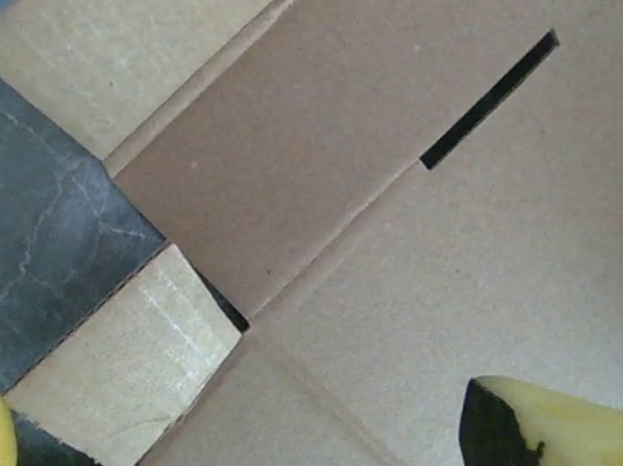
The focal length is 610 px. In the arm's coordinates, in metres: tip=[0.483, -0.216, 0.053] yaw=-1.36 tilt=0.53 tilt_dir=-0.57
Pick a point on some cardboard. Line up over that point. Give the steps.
Cardboard: pixel (554, 259)
Where the gripper would land: (177, 344)
Error right in the image: about 0.103 m
Error up in the image: about 0.008 m
Image right, in the arm's axes = (cos(yaw), sin(yaw)) = (cos(-1.36), sin(-1.36)) = (0.209, -0.978)
Image up, in the arm's axes = (-sin(yaw), cos(yaw)) = (0.978, 0.209)
Move = error right * image right + error up * image up = 0.103 * (0.209, -0.978) + 0.008 * (0.978, 0.209) = (0.029, -0.099) m
New position = tip + move = (0.483, -0.216) + (0.029, -0.099) = (0.512, -0.315) m
Length of the move = sqrt(0.029^2 + (-0.099)^2) = 0.103 m
Lined up already (within 0.02 m)? 0.103 >= 0.02, so no
